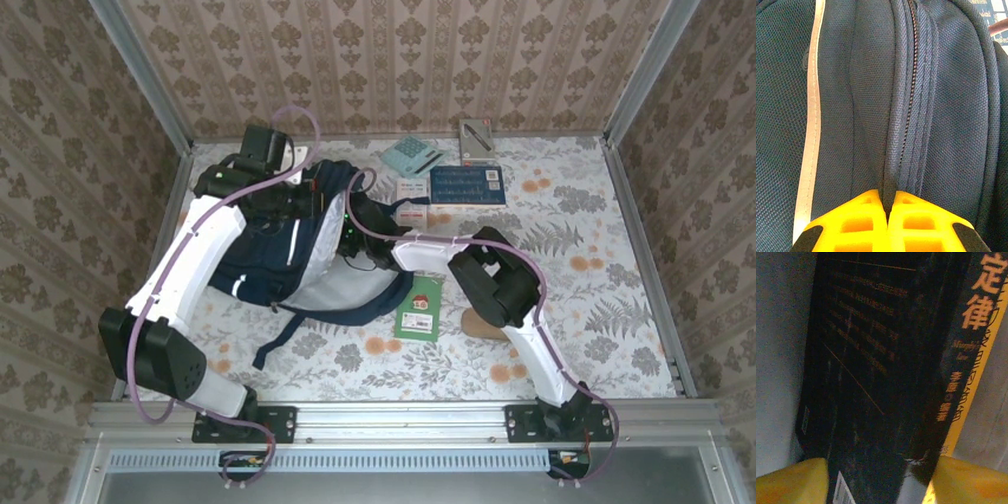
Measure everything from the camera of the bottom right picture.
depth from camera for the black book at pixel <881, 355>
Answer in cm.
9 cm

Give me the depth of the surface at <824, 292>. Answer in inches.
6 in

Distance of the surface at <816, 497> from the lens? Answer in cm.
8 cm

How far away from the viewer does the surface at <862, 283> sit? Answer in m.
0.11 m

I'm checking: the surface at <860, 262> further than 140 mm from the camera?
no

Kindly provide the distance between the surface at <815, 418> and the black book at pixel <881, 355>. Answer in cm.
9 cm

